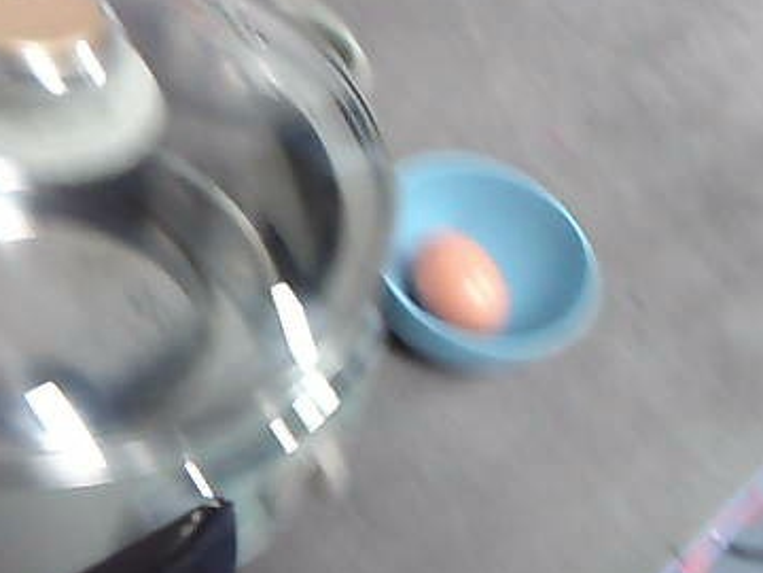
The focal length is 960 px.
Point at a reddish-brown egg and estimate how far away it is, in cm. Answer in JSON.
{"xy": [460, 279], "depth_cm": 47.9}
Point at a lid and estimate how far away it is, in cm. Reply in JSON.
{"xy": [51, 223], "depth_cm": 41.1}
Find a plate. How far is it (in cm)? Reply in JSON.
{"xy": [530, 257], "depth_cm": 51.5}
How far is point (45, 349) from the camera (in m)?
0.389
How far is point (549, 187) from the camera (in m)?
0.593
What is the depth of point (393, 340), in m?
0.483
